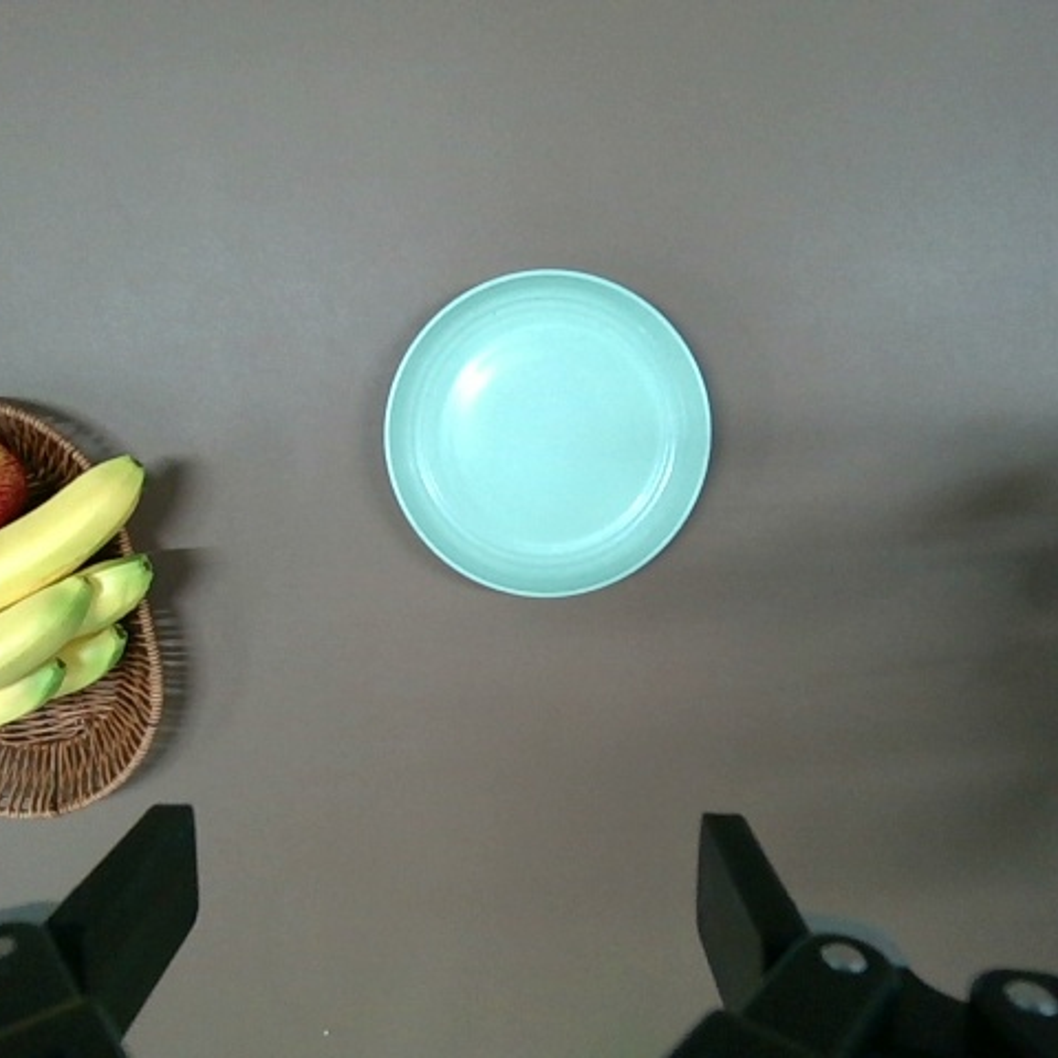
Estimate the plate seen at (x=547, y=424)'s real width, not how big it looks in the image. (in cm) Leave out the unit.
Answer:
19.9
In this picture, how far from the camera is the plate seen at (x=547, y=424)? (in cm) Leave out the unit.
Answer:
53.6
